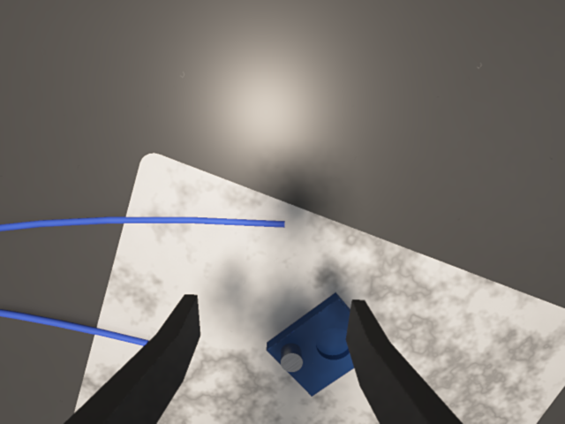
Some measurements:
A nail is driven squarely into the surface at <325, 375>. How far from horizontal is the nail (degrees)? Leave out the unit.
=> 90
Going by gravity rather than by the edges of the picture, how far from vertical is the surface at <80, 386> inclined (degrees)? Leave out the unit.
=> 85
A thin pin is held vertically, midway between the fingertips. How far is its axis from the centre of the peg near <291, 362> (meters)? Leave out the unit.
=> 0.096
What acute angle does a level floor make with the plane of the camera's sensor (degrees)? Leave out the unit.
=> 13
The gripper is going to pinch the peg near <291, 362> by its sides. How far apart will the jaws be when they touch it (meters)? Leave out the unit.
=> 0.018
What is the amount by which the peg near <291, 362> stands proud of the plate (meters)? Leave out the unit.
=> 0.011
